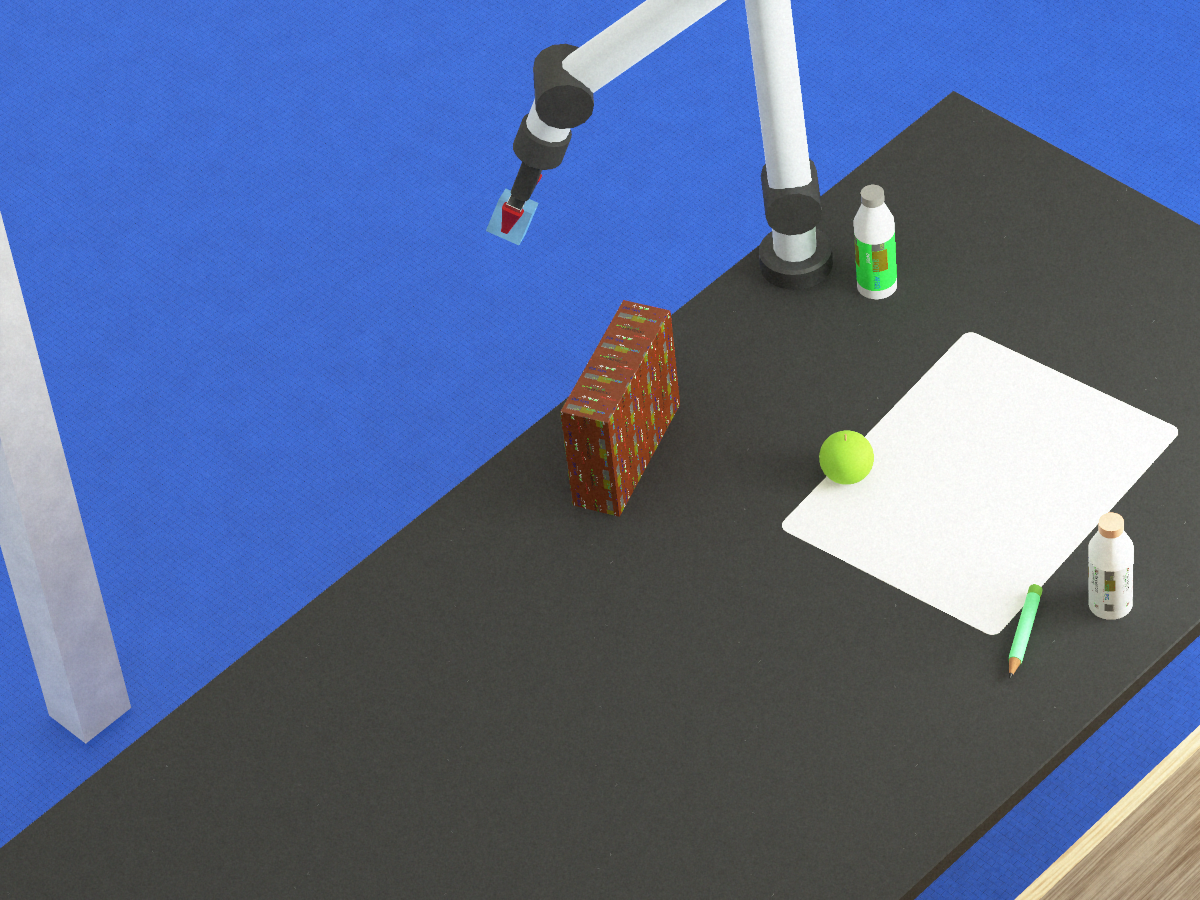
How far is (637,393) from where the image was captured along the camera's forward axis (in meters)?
5.019

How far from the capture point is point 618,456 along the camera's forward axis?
16.423 feet

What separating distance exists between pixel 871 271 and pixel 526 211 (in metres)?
0.454

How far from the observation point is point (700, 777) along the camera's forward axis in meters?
4.765

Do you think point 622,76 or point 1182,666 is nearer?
point 1182,666

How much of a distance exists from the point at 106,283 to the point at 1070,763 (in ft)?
6.218

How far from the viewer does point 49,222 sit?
6901 millimetres

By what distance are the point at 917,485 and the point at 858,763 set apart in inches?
17.65

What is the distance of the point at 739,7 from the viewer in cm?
713.3

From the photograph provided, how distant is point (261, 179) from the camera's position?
6.930 meters

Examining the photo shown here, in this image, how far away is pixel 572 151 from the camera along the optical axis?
6.910 meters

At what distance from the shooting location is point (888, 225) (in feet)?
17.092

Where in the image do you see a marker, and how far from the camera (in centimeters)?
(1024,628), 485.7 centimeters

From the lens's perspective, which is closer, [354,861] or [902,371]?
[354,861]

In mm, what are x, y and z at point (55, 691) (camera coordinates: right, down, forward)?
(-811, 360, 6048)

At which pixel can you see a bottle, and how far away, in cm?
(875, 245), 522.0 cm

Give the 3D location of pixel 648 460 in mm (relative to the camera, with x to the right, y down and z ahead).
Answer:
(61, 13, 5119)

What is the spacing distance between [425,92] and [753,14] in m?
2.104
